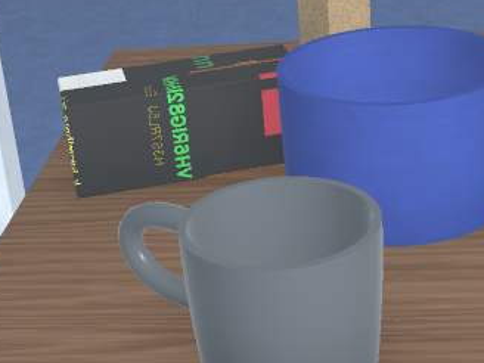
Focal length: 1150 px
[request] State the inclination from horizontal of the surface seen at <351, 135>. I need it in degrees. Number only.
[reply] 89
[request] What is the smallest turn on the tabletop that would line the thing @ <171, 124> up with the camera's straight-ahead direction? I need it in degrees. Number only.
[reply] 80
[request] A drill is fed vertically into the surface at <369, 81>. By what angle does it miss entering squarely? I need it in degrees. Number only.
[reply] 89
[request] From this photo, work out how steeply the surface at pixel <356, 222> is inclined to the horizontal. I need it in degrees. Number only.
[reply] 89
